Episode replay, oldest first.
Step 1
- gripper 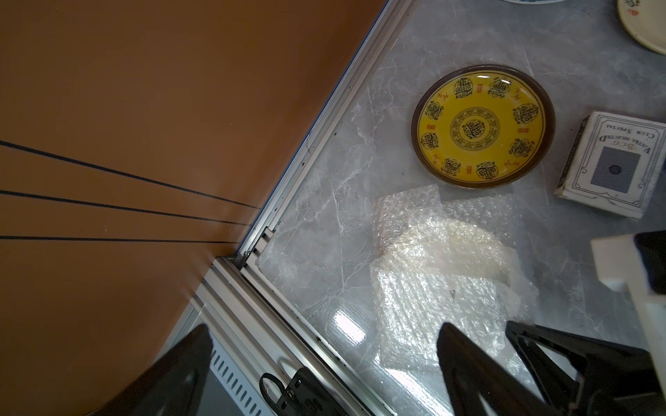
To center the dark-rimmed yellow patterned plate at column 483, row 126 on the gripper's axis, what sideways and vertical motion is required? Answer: right 19.7 centimetres, up 3.9 centimetres
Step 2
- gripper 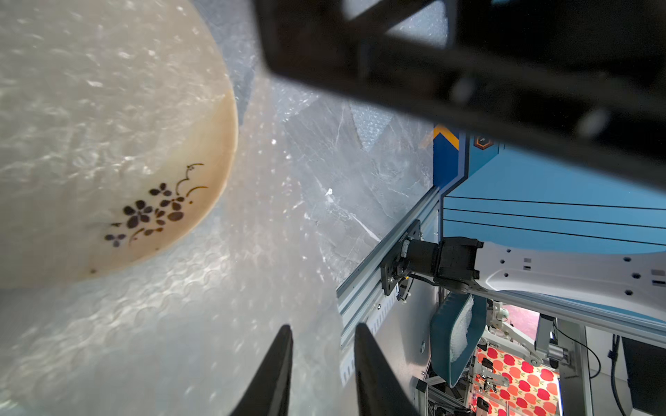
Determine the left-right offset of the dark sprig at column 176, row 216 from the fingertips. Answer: left 9.3 centimetres
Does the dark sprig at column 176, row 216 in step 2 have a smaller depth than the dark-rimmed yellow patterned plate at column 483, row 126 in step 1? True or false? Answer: true
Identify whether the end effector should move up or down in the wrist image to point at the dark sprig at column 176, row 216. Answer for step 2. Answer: up
